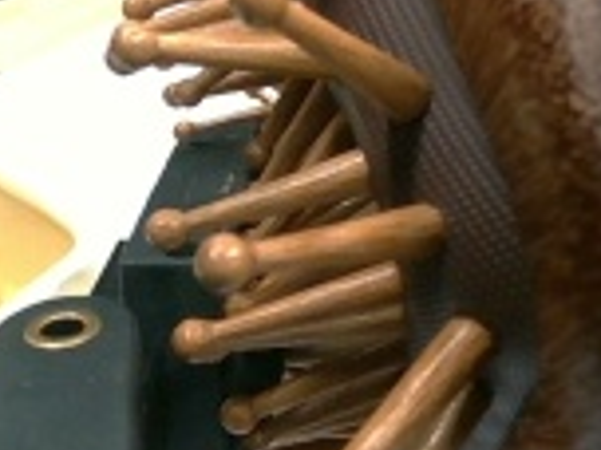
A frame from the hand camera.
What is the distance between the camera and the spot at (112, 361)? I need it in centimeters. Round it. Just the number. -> 7
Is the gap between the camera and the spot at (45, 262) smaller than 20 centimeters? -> No.
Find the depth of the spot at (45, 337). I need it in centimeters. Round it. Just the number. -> 8
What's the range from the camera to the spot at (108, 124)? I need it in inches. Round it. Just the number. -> 18
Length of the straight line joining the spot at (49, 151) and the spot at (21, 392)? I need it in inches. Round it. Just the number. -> 15
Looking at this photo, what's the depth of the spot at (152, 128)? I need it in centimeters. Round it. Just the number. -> 45
